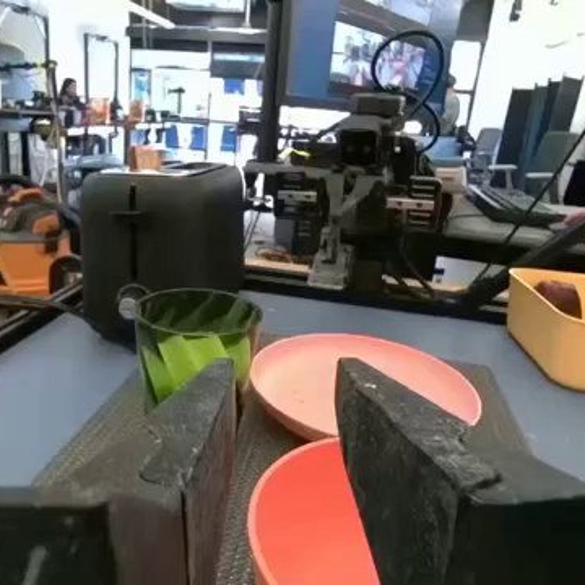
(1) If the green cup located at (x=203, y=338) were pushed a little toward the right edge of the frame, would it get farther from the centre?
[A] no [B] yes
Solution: A
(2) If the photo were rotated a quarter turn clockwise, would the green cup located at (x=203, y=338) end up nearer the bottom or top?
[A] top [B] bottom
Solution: A
